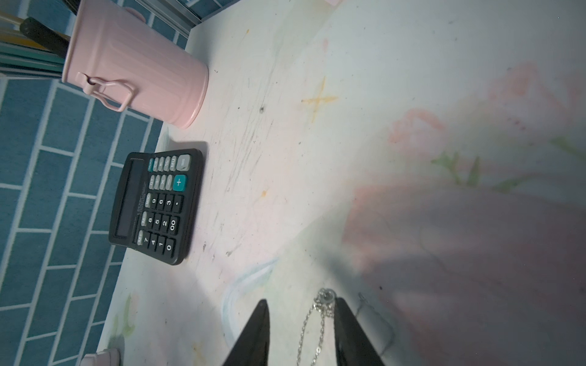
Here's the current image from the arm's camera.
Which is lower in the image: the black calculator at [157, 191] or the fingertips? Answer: The fingertips.
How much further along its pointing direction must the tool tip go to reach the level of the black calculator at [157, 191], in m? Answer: Approximately 0.160 m.
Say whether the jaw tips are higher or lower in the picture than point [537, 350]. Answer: Higher.
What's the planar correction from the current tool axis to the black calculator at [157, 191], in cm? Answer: Left: 17.1 cm, down: 2.6 cm.
